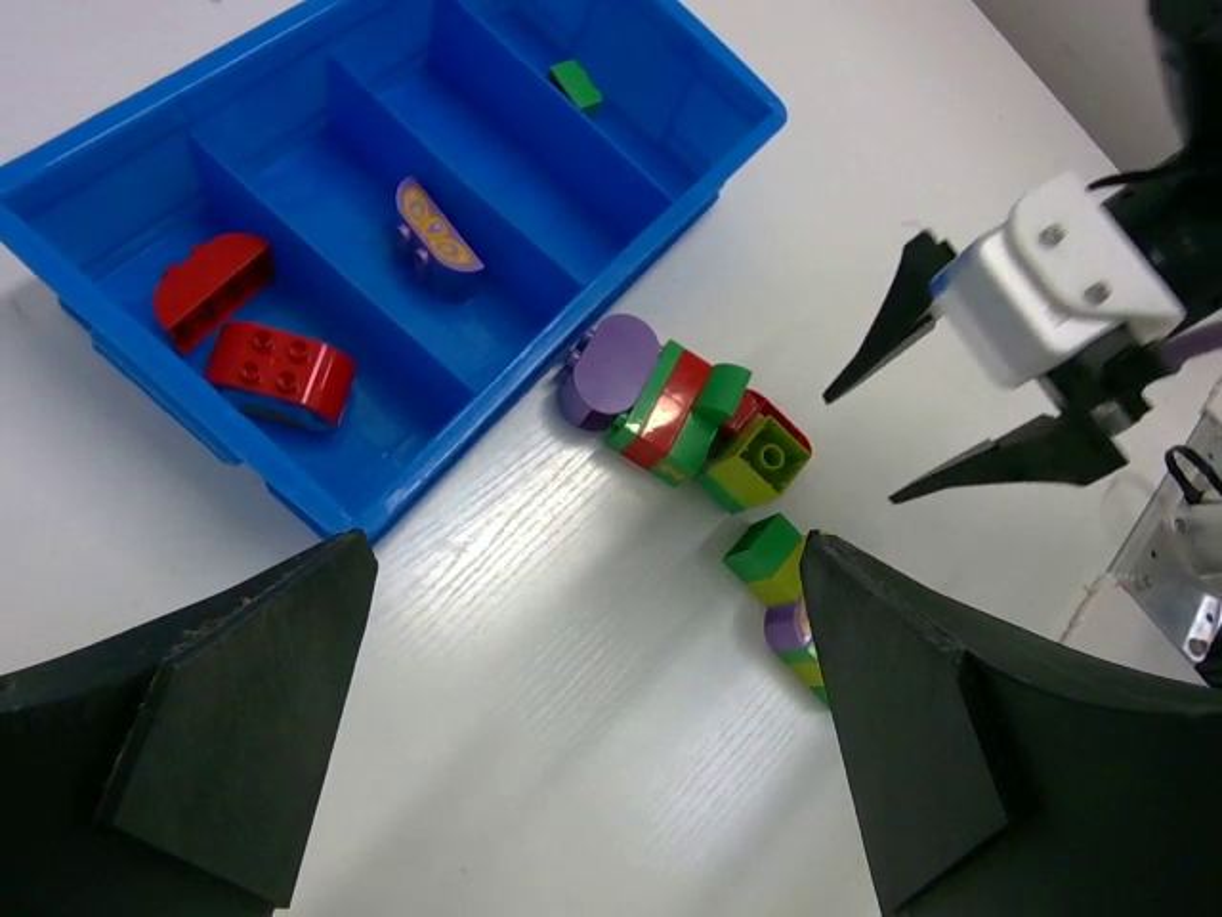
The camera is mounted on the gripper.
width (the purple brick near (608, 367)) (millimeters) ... 41
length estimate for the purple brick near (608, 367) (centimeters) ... 7
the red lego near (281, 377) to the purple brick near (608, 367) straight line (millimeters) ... 162
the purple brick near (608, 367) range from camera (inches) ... 16
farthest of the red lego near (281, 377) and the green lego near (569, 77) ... green lego
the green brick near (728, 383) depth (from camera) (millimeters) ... 412
